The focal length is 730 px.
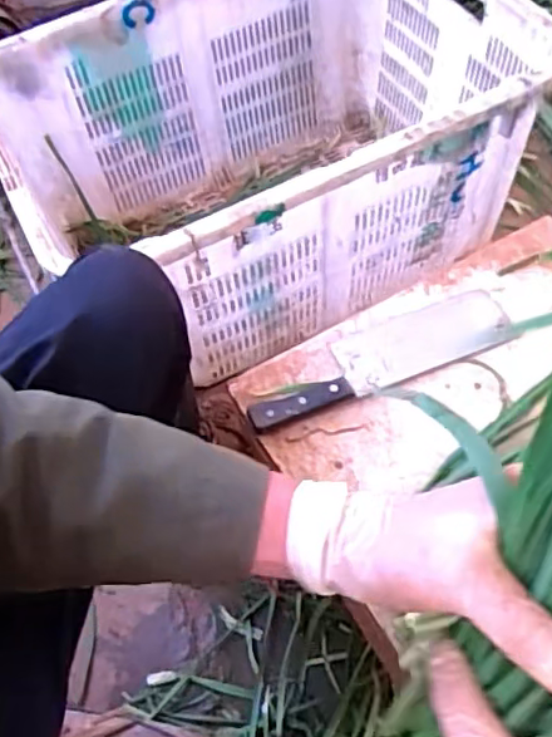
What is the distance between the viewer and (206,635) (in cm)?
92.3

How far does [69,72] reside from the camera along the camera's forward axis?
108.5 centimetres

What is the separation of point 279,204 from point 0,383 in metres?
0.464

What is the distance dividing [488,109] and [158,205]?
65.8cm

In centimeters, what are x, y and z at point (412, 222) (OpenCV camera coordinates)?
(18.7, -20.0, 101.7)

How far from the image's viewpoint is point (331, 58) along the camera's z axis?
51.01 inches

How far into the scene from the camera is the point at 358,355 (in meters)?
0.732

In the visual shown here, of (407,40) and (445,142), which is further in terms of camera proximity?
(407,40)

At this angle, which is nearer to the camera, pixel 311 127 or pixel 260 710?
pixel 260 710

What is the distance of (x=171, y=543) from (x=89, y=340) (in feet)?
0.661

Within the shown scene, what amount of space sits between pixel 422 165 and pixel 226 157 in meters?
0.521

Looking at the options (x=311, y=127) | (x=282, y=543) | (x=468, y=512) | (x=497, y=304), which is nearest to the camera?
(x=468, y=512)

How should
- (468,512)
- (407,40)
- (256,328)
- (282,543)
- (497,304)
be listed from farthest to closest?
1. (407,40)
2. (256,328)
3. (497,304)
4. (282,543)
5. (468,512)

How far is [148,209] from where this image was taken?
4.336 ft

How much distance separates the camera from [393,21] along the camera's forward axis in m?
1.230

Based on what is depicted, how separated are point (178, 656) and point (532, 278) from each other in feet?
2.010

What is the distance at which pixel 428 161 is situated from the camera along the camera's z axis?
3.001 feet

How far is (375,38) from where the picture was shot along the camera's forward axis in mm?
1276

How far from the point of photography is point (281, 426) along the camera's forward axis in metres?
0.691

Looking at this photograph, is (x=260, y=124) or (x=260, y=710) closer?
(x=260, y=710)

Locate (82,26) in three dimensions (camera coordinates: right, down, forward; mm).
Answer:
(-280, -494, 1046)

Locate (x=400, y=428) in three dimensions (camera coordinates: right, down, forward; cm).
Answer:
(11.5, 5.6, 68.6)

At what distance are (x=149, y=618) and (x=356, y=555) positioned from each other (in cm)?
65.9
